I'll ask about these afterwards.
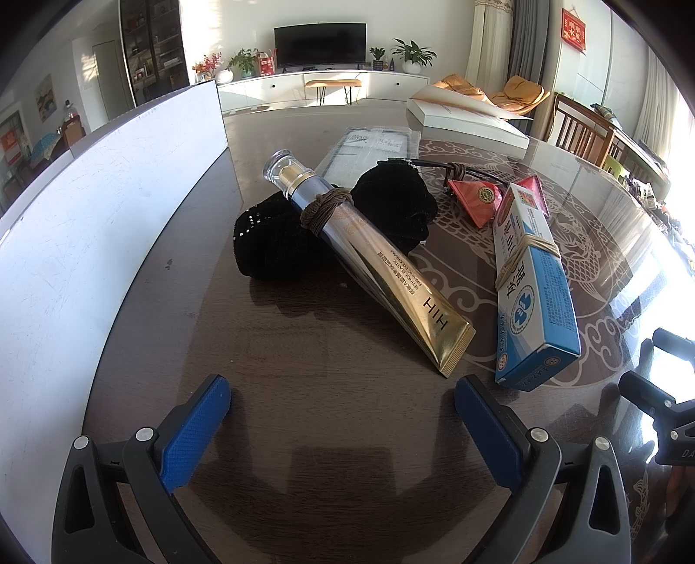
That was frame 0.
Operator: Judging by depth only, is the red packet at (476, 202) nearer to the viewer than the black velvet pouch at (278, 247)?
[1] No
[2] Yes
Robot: 1
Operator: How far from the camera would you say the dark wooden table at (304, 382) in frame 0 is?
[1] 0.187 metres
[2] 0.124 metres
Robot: 2
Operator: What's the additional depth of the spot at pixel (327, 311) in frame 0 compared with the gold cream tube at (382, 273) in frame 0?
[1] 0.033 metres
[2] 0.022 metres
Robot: 2
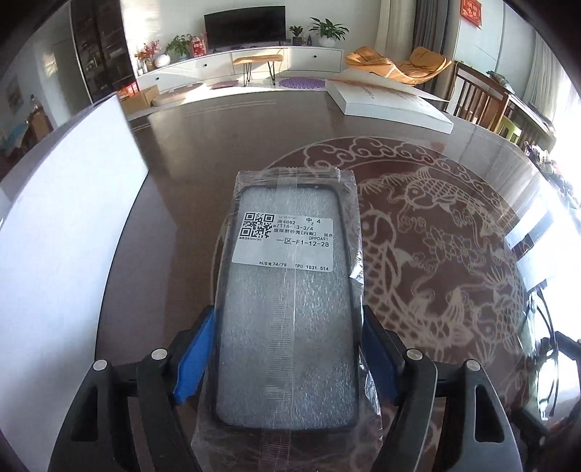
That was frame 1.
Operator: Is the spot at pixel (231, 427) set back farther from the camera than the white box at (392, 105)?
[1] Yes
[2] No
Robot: 2
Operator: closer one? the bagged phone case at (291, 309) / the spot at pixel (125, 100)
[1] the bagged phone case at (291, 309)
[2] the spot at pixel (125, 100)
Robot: 1
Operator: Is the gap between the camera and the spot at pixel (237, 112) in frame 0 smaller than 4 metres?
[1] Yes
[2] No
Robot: 1
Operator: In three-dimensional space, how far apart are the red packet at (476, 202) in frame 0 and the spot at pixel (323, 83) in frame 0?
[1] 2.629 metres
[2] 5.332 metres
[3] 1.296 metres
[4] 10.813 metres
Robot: 1
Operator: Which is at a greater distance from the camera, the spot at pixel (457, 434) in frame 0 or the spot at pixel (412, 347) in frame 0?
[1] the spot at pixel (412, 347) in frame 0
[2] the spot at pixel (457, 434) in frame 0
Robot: 1
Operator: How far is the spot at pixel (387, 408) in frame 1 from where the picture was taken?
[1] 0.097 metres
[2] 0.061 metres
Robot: 1
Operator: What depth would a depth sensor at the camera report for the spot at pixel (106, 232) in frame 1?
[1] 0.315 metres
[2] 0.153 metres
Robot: 2
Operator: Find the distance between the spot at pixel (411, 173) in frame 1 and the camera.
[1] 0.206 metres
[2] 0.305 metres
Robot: 1
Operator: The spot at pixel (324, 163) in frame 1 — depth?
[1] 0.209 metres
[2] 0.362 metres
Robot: 1
